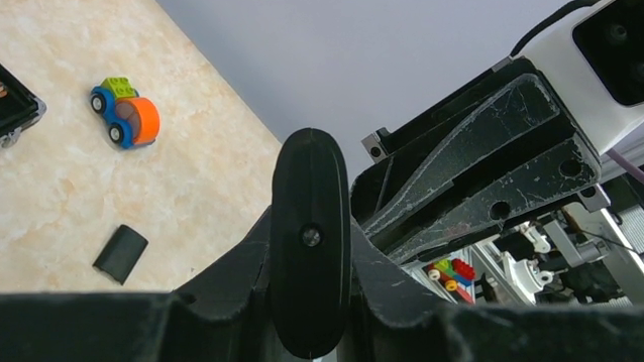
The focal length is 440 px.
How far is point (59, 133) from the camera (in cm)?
52.2
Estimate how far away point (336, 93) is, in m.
0.892
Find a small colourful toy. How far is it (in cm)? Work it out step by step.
Position in the image: (126, 111)
Edge pixels: (106, 78), (146, 144)
Size in the image = √((146 - 106)² + (144 - 78)²) = 77 px
Real size ≈ 10.3 cm
Distance = focal length · real size / size in the image = 440 · 10.3 / 77 = 58.9 cm
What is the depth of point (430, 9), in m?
0.777
